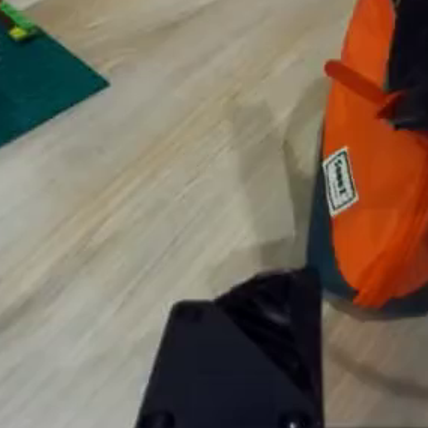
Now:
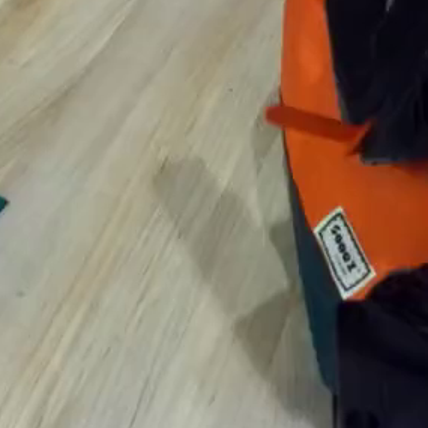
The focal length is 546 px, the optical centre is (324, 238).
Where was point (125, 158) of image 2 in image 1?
[207, 82]
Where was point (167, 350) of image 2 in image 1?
[198, 223]
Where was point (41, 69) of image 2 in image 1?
[162, 0]
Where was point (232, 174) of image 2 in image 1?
[286, 117]
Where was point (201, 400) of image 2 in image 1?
[213, 264]
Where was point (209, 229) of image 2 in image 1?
[256, 150]
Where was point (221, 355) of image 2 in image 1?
[237, 238]
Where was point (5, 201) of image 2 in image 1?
[107, 84]
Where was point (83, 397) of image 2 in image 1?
[125, 233]
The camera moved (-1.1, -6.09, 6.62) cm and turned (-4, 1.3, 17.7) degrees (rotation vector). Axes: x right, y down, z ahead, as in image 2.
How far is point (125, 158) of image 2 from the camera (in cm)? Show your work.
Same point in image 1: (207, 82)
Lens distortion: small
Without the rotation = (207, 82) rotated by (4, -1.3, -17.7) degrees = (143, 86)
Parallax in y = 86 - 158 = -72 px
Pixels from centre = 86 - 238 = -152 px
Depth = (focal length × move down - pixels from centre × move ahead) / parallax = (546 × (-6.09) - (-152) × 6.62) / (-72) = (-3325.14 - (-1006.24)) / (-72) = -2318.9 / (-72) = 32.2 cm
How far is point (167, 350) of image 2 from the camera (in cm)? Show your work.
Same point in image 1: (198, 223)
Lens distortion: small
Without the rotation = (198, 223) rotated by (4, -1.3, -17.7) degrees = (180, 226)
Parallax in y = 226 - 350 = -124 px
Pixels from centre = 226 - 238 = -12 px
Depth = (focal length × move down - pixels from centre × move ahead) / parallax = (546 × (-6.09) - (-12) × 6.62) / (-124) = (-3325.14 - (-79.44)) / (-124) = -3245.7 / (-124) = 26.2 cm
